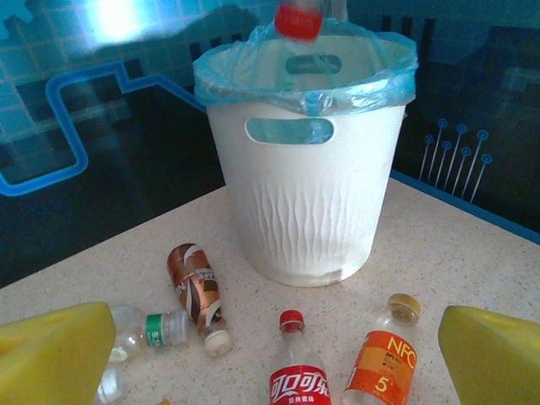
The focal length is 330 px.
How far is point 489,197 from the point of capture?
1.961 feet

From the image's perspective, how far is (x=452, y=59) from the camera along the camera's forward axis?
552 millimetres

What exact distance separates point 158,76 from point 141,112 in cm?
6.7

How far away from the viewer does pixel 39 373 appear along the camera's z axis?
6.7 centimetres

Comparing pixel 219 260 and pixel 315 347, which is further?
pixel 219 260

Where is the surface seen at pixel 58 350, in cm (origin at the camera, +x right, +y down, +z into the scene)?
(-4.7, 3.3, 7.3)

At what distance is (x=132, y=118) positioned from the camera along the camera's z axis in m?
0.553

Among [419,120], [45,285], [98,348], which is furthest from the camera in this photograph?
[419,120]

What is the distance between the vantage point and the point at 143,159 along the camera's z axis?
1.957 ft

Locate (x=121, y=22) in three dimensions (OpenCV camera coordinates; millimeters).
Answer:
(-221, -269, 486)

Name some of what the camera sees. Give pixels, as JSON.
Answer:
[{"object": "blue liner", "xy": [228, 72]}]

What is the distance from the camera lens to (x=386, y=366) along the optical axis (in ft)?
1.071

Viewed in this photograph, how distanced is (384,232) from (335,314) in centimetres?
19.2

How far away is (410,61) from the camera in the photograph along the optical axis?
1.135ft

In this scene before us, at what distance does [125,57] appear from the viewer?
509 millimetres

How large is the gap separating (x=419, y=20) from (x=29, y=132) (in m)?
0.656

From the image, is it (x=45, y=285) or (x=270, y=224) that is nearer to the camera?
(x=270, y=224)

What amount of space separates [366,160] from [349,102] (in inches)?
3.33
